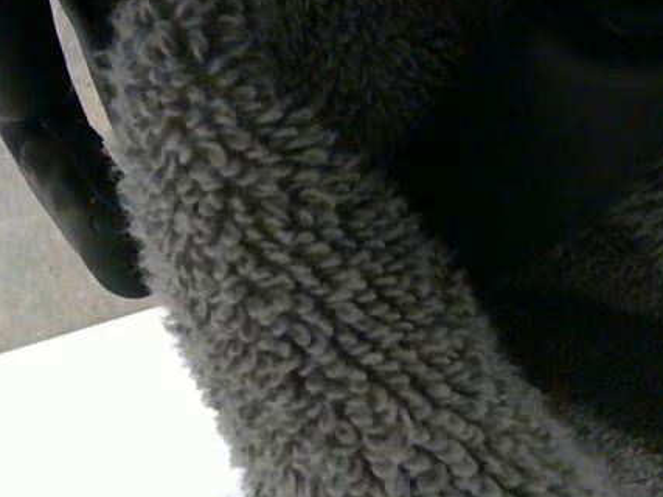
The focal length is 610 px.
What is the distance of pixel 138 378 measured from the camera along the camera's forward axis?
1.383 ft

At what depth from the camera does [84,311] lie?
601 millimetres

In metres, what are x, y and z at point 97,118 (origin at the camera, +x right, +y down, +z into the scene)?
(-0.220, -0.121, 0.575)

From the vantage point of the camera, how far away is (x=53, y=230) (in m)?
0.582

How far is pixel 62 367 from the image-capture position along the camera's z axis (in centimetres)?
49.4

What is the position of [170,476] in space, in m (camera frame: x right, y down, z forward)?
(-0.077, 0.109, 0.281)

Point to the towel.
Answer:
(404, 382)

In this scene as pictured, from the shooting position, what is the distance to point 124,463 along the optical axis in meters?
0.306

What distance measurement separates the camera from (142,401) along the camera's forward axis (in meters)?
0.378

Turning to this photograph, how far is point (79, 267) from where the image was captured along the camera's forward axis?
59.4cm

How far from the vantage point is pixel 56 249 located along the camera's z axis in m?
0.586
